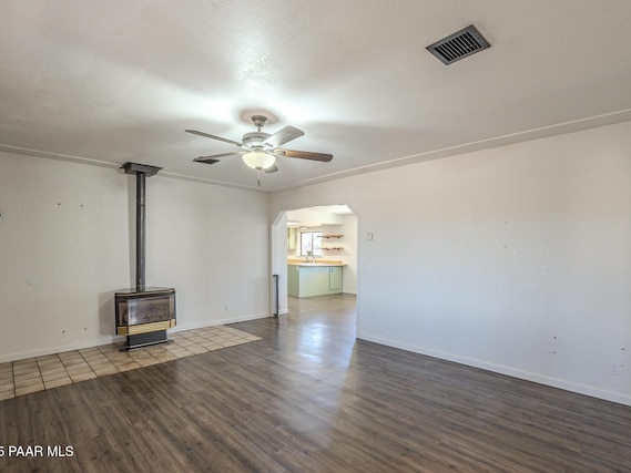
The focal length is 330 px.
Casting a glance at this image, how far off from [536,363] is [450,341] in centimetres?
93

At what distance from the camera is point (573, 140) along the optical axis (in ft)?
10.7

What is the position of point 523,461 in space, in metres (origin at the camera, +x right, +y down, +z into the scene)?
(1.41, 1.52, 2.20)

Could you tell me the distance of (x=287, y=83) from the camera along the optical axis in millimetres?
2336

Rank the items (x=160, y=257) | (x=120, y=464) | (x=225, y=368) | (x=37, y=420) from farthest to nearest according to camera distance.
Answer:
(x=160, y=257), (x=225, y=368), (x=37, y=420), (x=120, y=464)

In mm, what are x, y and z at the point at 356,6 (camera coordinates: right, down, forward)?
(202, -1130, 1601)

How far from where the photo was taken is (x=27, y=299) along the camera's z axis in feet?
13.9

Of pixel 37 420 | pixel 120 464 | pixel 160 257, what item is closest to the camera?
pixel 120 464

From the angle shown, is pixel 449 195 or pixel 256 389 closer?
pixel 256 389

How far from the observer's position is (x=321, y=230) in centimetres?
1092

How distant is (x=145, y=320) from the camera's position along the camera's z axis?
185 inches

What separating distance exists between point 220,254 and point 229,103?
155 inches

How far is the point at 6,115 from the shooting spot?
9.67 ft

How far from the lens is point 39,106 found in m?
2.75

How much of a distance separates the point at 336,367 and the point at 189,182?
398cm

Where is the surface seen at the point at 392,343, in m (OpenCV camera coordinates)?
(1.12, 1.57, 4.75)

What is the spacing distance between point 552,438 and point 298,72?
327cm

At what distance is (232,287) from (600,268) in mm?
5442

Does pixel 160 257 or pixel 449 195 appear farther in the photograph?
pixel 160 257

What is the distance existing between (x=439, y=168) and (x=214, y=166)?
3.14m

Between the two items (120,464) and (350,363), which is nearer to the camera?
(120,464)

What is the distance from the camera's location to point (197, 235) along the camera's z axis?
5.87m

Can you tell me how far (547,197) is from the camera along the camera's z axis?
3423 mm
